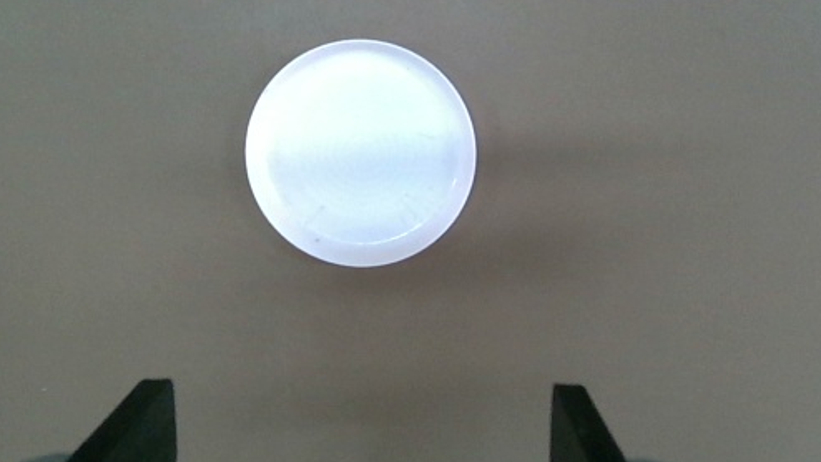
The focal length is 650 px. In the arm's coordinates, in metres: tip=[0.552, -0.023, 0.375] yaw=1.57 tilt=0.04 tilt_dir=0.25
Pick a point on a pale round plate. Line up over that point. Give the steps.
Pale round plate: pixel (361, 150)
Going straight down, the gripper lands at: (389, 169)
Gap right in the image ≈ -0.023 m
Gap up in the image ≈ 0.016 m
Image right, in the arm's axes = (cos(yaw), sin(yaw)) = (cos(1.57), sin(1.57)) = (0.001, 1.000)
Image up, in the arm's axes = (-sin(yaw), cos(yaw)) = (-1.000, 0.001)
Move = gap right × image right + gap up × image up = -0.023 × (0.001, 1.000) + 0.016 × (-1.000, 0.001) = (-0.016, -0.023) m
Target = tip + move = (0.552, -0.023) + (-0.016, -0.023) = (0.536, -0.046) m
Distance to move = √((-0.016)² + (-0.023)²) = 0.028 m
Lined up before moving (within 0.02 m)? 0.028 ≥ 0.02, so no
